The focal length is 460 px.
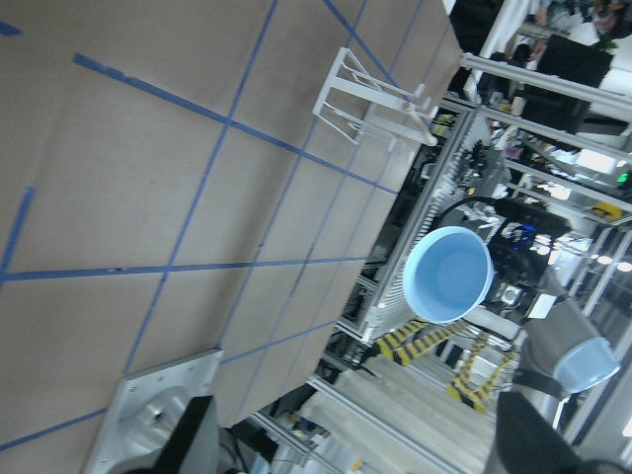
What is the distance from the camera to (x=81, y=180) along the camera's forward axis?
508mm

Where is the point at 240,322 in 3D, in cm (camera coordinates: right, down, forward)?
(-16.7, 17.8, 97.5)

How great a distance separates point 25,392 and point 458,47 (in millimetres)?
1377

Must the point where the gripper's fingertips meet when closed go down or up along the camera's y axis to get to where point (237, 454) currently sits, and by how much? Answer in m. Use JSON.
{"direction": "down", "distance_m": 0.287}

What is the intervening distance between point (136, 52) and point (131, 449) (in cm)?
66.2

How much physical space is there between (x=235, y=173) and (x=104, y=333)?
0.31m

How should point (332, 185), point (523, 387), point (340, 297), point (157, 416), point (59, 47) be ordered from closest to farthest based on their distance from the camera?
point (59, 47) → point (523, 387) → point (157, 416) → point (332, 185) → point (340, 297)

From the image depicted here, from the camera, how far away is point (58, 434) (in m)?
0.65

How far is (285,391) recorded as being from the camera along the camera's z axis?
4.708 ft

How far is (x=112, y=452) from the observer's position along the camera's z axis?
0.77 metres

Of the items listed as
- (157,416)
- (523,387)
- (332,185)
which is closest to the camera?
(523,387)

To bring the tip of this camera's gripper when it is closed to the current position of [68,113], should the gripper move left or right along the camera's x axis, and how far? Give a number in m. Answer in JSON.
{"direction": "left", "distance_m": 0.266}

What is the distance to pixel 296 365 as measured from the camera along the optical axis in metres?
1.42

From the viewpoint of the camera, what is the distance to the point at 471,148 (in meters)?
2.15

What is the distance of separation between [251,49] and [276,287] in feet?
1.82

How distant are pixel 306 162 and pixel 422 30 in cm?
48.0

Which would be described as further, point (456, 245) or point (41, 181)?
point (41, 181)

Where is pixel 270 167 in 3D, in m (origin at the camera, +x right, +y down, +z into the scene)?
(-0.087, -0.127, 0.816)

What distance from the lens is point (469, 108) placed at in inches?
78.03

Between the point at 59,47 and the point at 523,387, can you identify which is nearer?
the point at 59,47

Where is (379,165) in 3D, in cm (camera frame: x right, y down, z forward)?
(16.9, -20.3, 126.7)

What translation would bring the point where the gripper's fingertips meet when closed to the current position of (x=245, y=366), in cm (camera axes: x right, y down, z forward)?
(-18.7, 24.8, 93.4)

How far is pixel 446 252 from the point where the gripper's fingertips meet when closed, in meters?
0.30

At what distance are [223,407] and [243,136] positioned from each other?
681mm

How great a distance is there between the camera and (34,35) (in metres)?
0.41

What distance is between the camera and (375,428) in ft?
5.06

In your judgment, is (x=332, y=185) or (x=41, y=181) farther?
(x=332, y=185)
